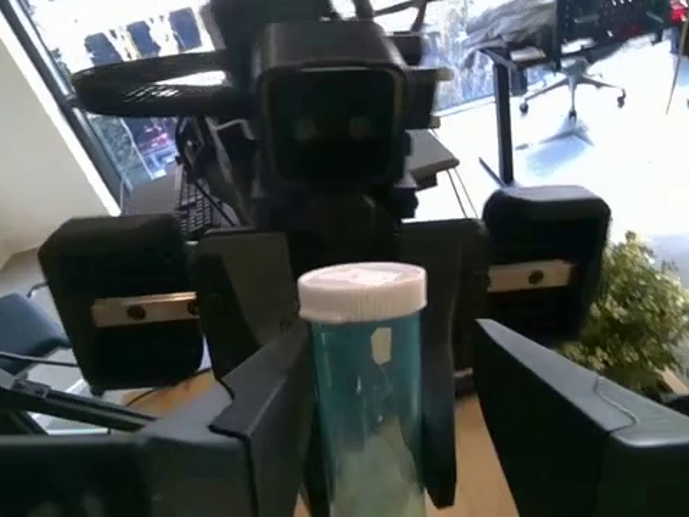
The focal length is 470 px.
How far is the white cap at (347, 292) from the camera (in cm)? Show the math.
Actual size ~ 2.6 cm
Edge pixels: (298, 296), (426, 287)
Size in pixels = sqrt((426 - 298)**2 + (296 - 287)**2) = 128 px
Depth = focal length * actual size / size in pixels = 470 * 2.6 / 128 = 9.5 cm
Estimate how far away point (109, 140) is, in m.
3.030
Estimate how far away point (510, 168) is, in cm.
260.5
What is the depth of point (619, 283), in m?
0.439
